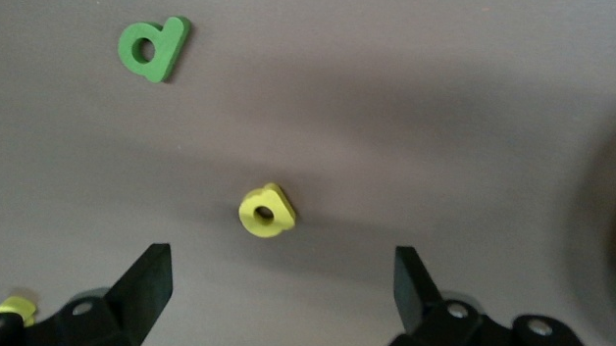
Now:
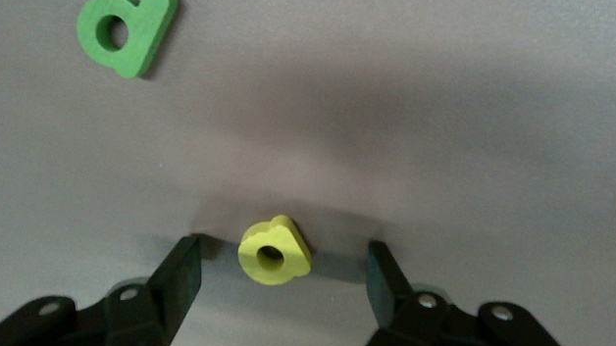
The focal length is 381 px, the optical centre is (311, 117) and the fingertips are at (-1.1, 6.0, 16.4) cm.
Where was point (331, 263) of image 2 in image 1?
[311, 218]
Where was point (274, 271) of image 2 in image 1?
[267, 226]
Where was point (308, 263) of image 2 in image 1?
[293, 219]
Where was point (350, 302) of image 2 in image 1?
[328, 250]
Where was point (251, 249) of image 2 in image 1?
[249, 209]
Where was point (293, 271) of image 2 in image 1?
[282, 226]
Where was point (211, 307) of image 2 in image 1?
[219, 256]
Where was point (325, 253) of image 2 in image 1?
[306, 211]
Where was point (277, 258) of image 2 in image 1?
[269, 216]
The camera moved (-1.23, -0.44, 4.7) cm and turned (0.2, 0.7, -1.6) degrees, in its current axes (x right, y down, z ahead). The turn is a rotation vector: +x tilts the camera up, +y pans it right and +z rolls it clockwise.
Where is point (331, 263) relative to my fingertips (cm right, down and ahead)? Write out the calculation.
Match in image 1: (311, 218)
Lens distortion: small
With the camera's turn undone = (311, 218) rotated by (-0.2, -0.7, 1.6) degrees = (304, 219)
Disparity in y = 219 − 263 = -44 px
Pixels from centre = 219 − 117 = 102 px
Depth = (focal length × move down − pixels from centre × move ahead) ÷ disparity = (381 × (-0.44) − 102 × 4.7) ÷ (-44) = (-167.64 − 479.4) ÷ (-44) = -647.04 ÷ (-44) = 14.7 cm
Right of the camera = (x − centre x) × depth ÷ focal length = (331 − 311) × 14.7 ÷ 381 = 0.8 cm
Down from the camera = (y − centre y) × depth ÷ focal length = (263 − 117) × 14.7 ÷ 381 = 5.6 cm
Offset = (right, down, depth) − fingertips = (0.8, 5.6, 14.7) − (-1.1, 6.0, 16.4) = (1.9, -0.4, -1.7) cm
Between the fingers? yes
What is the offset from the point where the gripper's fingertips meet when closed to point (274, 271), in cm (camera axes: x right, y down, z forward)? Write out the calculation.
Match in image 1: (267, 226)
Lens distortion: small
With the camera's turn undone = (267, 226) rotated by (-0.2, -0.7, 1.6) degrees = (259, 226)
Disparity in y = 226 − 271 = -45 px
Pixels from centre = 226 − 117 = 109 px
Depth = (focal length × move down − pixels from centre × move ahead) ÷ disparity = (381 × (-0.44) − 109 × 4.7) ÷ (-45) = (-167.64 − 512.3) ÷ (-45) = -679.94 ÷ (-45) = 15.1 cm
Right of the camera = (x − centre x) × depth ÷ focal length = (274 − 311) × 15.1 ÷ 381 = -1.5 cm
Down from the camera = (y − centre y) × depth ÷ focal length = (271 − 117) × 15.1 ÷ 381 = 6.1 cm
Offset = (right, down, depth) − fingertips = (-1.5, 6.1, 15.1) − (-1.1, 6.0, 16.4) = (-0.4, 0.1, -1.3) cm
Between the fingers? yes
